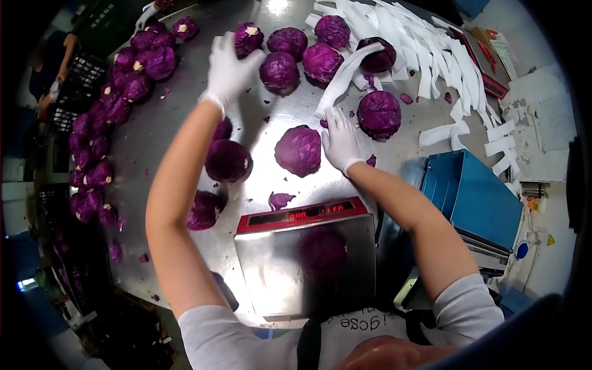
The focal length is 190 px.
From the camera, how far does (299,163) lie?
385 mm

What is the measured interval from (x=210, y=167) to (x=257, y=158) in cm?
13.1

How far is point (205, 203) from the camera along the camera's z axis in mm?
412

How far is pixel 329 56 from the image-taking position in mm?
368

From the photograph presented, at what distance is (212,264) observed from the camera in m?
0.49

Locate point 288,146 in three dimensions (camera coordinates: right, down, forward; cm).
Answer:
(-0.9, -7.8, 38.1)

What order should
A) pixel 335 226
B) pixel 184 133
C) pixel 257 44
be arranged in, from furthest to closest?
pixel 257 44
pixel 335 226
pixel 184 133

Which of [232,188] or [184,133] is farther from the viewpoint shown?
[232,188]

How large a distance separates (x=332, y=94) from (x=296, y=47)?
0.17 m

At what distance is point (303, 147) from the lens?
1.223 ft

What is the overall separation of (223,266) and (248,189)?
0.780 feet

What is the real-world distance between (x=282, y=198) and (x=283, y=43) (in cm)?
40.8

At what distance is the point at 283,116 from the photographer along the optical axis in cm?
47.3

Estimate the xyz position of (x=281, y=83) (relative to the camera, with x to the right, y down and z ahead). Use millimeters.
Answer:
(-28, -242, 407)

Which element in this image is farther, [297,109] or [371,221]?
[297,109]

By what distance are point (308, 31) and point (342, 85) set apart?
0.26 metres

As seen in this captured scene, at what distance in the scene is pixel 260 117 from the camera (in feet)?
1.55

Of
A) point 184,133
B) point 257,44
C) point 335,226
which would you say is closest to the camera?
point 184,133

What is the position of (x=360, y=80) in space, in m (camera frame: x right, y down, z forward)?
(0.182, -0.286, 0.438)

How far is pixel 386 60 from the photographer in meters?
0.37

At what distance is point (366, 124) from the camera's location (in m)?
0.42

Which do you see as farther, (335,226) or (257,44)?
(257,44)

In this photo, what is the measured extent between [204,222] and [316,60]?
1.509 feet
